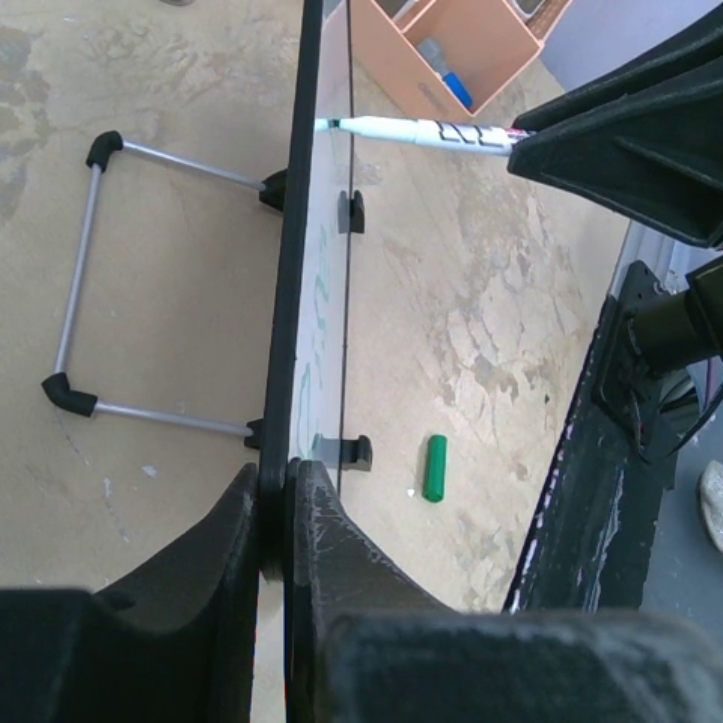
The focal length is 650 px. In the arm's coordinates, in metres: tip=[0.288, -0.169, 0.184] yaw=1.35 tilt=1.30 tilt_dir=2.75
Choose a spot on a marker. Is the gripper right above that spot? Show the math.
Marker: pixel (473, 139)
Where the gripper would land: (97, 562)
Offset right in the picture ≈ 0.077 m
Offset up in the picture ≈ 0.140 m
Picture right, in the arm's axes = (cos(yaw), sin(yaw)) = (cos(1.35), sin(1.35)) = (0.219, 0.976)
Picture up, in the arm's axes = (-sin(yaw), cos(yaw)) = (-0.976, 0.219)
Move = offset right * picture right + offset up * picture up = 0.077 * (0.219, 0.976) + 0.140 * (-0.976, 0.219) = (-0.120, 0.106) m
Goal = tip + move = (0.288, -0.169) + (-0.120, 0.106) = (0.168, -0.063) m
Distance to move = sqrt((-0.120)^2 + 0.106^2) = 0.160 m
Lined up (within 0.02 m)? 0.160 >= 0.02, so no
